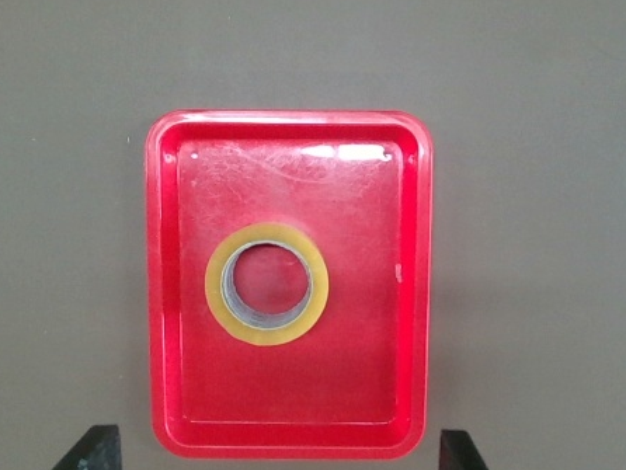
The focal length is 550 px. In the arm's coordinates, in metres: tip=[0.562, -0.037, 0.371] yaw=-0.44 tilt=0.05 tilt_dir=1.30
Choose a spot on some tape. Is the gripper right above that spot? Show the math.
Tape: at (268, 331)
Spot straight below the gripper: (308, 287)
Offset right in the image ≈ -0.037 m
Offset up in the image ≈ -0.041 m
Image right, in the arm's axes = (cos(yaw), sin(yaw)) = (cos(-0.44), sin(-0.44)) = (0.905, -0.426)
Image up, in the arm's axes = (-sin(yaw), cos(yaw)) = (0.426, 0.905)
Move = offset right * image right + offset up * image up = -0.037 * (0.905, -0.426) + (-0.041) * (0.426, 0.905) = (-0.051, -0.021) m
New position = tip + move = (0.562, -0.037) + (-0.051, -0.021) = (0.511, -0.058) m
Length of the move = sqrt((-0.051)^2 + (-0.021)^2) = 0.055 m
Lined up (within 0.02 m)? 0.055 >= 0.02, so no
